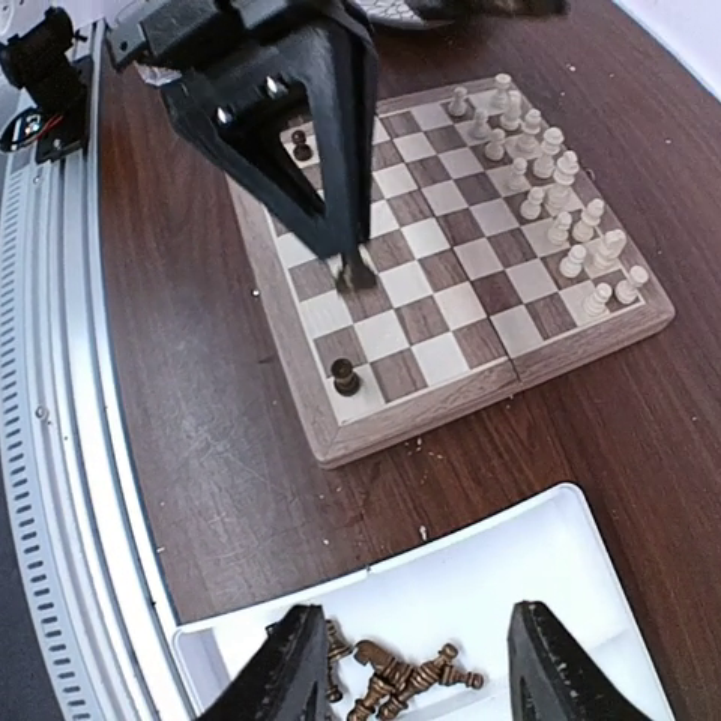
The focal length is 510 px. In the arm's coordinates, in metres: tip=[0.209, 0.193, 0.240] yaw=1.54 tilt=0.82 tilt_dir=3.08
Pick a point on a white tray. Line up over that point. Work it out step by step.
White tray: pixel (451, 589)
Going straight down, the gripper lands at: (407, 584)
Error right in the picture ~ 0.028 m
Error up in the picture ~ -0.004 m
Picture right, in the arm's axes = (cos(yaw), sin(yaw)) = (cos(1.54), sin(1.54)) = (0.031, 1.000)
Picture up, in the arm's axes = (-sin(yaw), cos(yaw)) = (-1.000, 0.031)
Move = error right * picture right + error up * picture up = 0.028 * (0.031, 1.000) + (-0.004) * (-1.000, 0.031) = (0.005, 0.028) m
Goal = tip + move = (0.209, 0.193) + (0.005, 0.028) = (0.214, 0.221) m
Distance to move = sqrt(0.005**2 + 0.028**2) = 0.028 m
Already lined up (within 0.02 m)? 0.028 >= 0.02, so no
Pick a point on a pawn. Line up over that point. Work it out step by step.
Pawn: pixel (571, 266)
Going straight down, the gripper lands at: (407, 584)
Error right in the picture ~ 0.121 m
Error up in the picture ~ 0.214 m
Picture right, in the arm's axes = (cos(yaw), sin(yaw)) = (cos(1.54), sin(1.54)) = (0.031, 1.000)
Picture up, in the arm's axes = (-sin(yaw), cos(yaw)) = (-1.000, 0.031)
Move = error right * picture right + error up * picture up = 0.121 * (0.031, 1.000) + 0.214 * (-1.000, 0.031) = (-0.210, 0.128) m
Goal = tip + move = (0.209, 0.193) + (-0.210, 0.128) = (-0.001, 0.321) m
Distance to move = sqrt((-0.210)**2 + 0.128**2) = 0.246 m
Already lined up (within 0.02 m)? 0.246 >= 0.02, so no
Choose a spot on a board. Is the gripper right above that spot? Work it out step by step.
Board: pixel (473, 319)
Going straight down, the gripper lands at: (407, 584)
Error right in the picture ~ 0.047 m
Error up in the picture ~ 0.175 m
Picture right, in the arm's axes = (cos(yaw), sin(yaw)) = (cos(1.54), sin(1.54)) = (0.031, 1.000)
Picture up, in the arm's axes = (-sin(yaw), cos(yaw)) = (-1.000, 0.031)
Move = error right * picture right + error up * picture up = 0.047 * (0.031, 1.000) + 0.175 * (-1.000, 0.031) = (-0.174, 0.052) m
Goal = tip + move = (0.209, 0.193) + (-0.174, 0.052) = (0.035, 0.245) m
Distance to move = sqrt((-0.174)**2 + 0.052**2) = 0.182 m
Lined up (within 0.02 m)? 0.182 >= 0.02, so no
